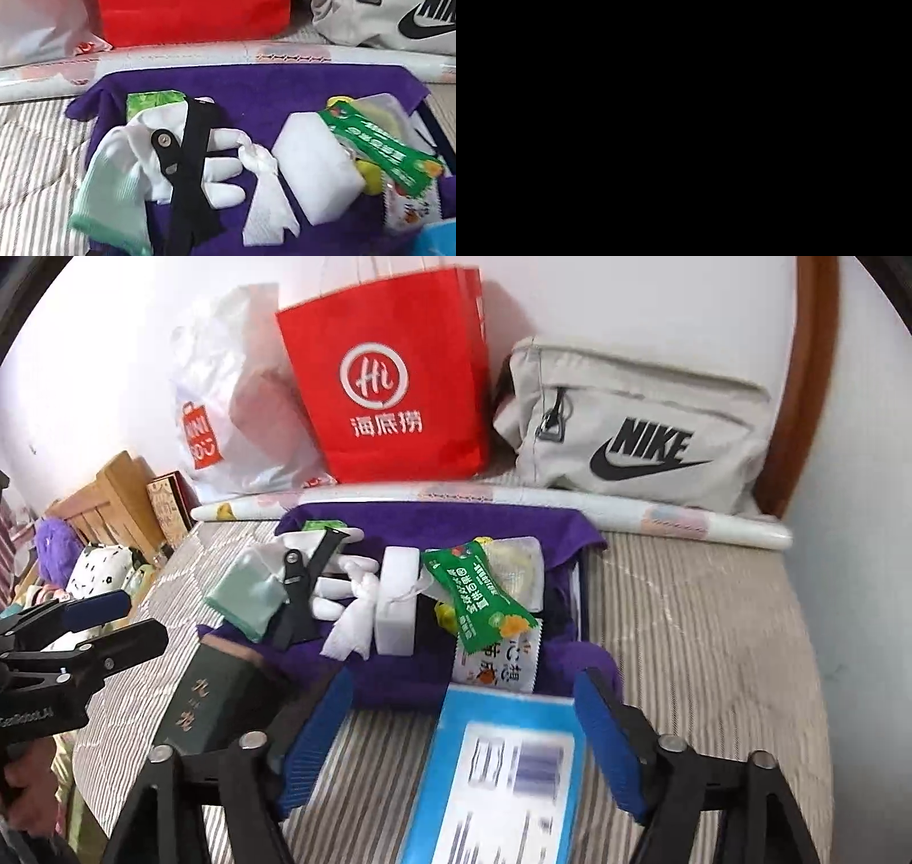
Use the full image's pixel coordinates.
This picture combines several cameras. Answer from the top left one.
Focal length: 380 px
Input: how long is the white block at (318, 165) actually, not in the image
Output: 91 millimetres
Input: Let me know the depth of the black strap at (193, 178).
Output: 297 millimetres
Input: Which one is less deep in the scene, the green packet at (376, 140) or the mint sock at (108, 196)?
Output: the mint sock
